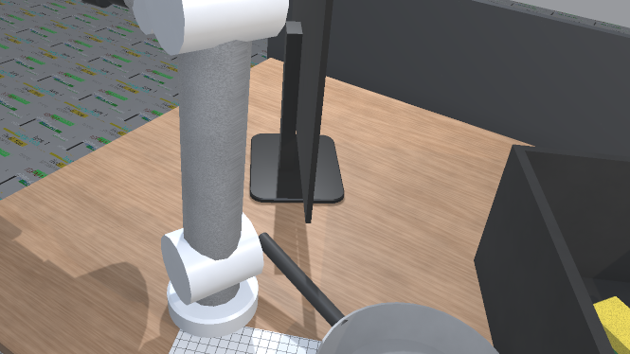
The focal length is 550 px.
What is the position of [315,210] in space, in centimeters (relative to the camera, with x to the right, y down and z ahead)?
(0.0, 5.8, 95.5)

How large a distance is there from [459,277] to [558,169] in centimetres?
21.9

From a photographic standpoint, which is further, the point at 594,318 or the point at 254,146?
the point at 254,146

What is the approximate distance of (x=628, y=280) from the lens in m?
0.87

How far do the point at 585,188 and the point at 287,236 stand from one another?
447mm

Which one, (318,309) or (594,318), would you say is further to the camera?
(318,309)

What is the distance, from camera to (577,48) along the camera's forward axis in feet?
3.46

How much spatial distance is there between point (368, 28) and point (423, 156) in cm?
35.0

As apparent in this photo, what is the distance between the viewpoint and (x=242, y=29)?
483 mm

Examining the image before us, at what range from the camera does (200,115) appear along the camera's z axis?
1.765 ft

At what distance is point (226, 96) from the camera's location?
529mm

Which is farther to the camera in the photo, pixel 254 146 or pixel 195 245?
pixel 254 146

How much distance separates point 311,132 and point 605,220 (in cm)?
44.7

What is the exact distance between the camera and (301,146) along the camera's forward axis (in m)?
0.86

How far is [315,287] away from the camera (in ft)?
2.42

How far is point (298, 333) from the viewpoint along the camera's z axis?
74.2 cm

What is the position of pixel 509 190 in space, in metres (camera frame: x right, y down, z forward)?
(0.263, 0.018, 0.751)
